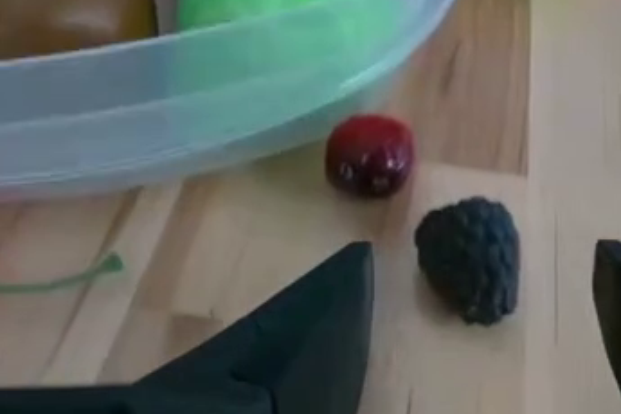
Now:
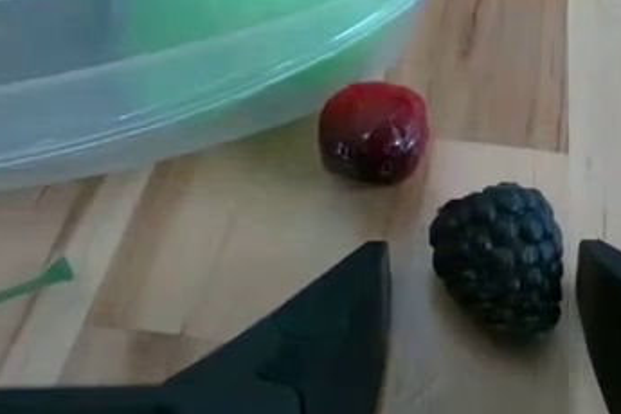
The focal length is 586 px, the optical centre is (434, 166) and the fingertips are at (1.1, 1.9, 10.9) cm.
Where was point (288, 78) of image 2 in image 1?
[309, 111]
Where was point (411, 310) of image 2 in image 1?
[396, 297]
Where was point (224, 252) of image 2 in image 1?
[244, 250]
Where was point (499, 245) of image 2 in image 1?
[471, 245]
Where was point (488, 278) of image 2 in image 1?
[461, 271]
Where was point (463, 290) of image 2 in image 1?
[440, 281]
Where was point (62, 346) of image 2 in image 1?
[113, 324]
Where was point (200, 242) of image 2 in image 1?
[225, 242]
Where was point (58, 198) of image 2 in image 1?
[106, 205]
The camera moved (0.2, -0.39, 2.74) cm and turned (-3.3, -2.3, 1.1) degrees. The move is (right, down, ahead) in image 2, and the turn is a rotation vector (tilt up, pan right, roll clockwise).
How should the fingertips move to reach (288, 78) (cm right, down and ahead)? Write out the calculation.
In image 1: (309, 111)
Lens distortion: small
With the camera's turn undone = (309, 111) rotated by (3.3, 2.3, -1.1) degrees = (331, 79)
Parallax in x = 331 - 288 = 43 px
Pixels from centre = 331 - 434 = -103 px
Depth = (focal length * move right - pixels from centre * move ahead) / parallax = (586 * 0.2 - (-103) * 2.74) / 43 = (117.2 - (-282.22)) / 43 = 399.42 / 43 = 9.3 cm
Right of the camera = (x - centre x) * depth / focal length = (288 - 434) * 9.3 / 586 = -2.3 cm
Down from the camera = (y - centre y) * depth / focal length = (78 - 166) * 9.3 / 586 = -1.4 cm
From the fingertips = (right, down, depth) - fingertips = (-2.3, -1.4, 9.3) - (1.1, 1.9, 10.9) = (-3.4, -3.3, -1.6) cm
If I closed now, would that point be between the fingertips? no
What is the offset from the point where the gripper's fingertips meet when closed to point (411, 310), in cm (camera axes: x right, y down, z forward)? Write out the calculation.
In image 1: (396, 297)
Lens distortion: small
With the camera's turn undone = (396, 297) rotated by (3.3, 2.3, -1.1) degrees = (422, 262)
Parallax in y = 262 - 310 = -48 px
Pixels from centre = 262 - 166 = 96 px
Depth = (focal length * move down - pixels from centre * move ahead) / parallax = (586 * (-0.39) - 96 * 2.74) / (-48) = (-228.54 - 263.04) / (-48) = -491.58 / (-48) = 10.2 cm
Right of the camera = (x - centre x) * depth / focal length = (411 - 434) * 10.2 / 586 = -0.4 cm
Down from the camera = (y - centre y) * depth / focal length = (310 - 166) * 10.2 / 586 = 2.5 cm
From the fingertips = (right, down, depth) - fingertips = (-0.4, 2.5, 10.2) - (1.1, 1.9, 10.9) = (-1.5, 0.6, -0.7) cm
If I closed now, would that point be between the fingertips? yes
